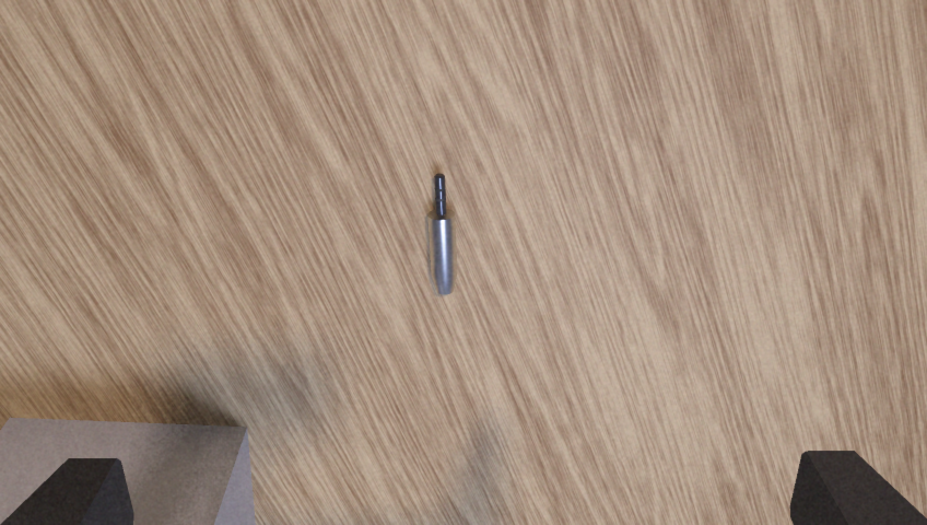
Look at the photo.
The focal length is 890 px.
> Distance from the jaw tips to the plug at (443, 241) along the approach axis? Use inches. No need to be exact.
around 6 inches
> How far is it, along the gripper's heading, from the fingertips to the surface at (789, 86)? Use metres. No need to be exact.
around 0.17 metres
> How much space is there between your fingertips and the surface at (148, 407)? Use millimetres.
around 243 millimetres
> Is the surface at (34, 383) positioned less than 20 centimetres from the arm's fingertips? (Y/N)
N
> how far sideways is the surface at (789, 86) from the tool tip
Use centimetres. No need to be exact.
right 10 centimetres
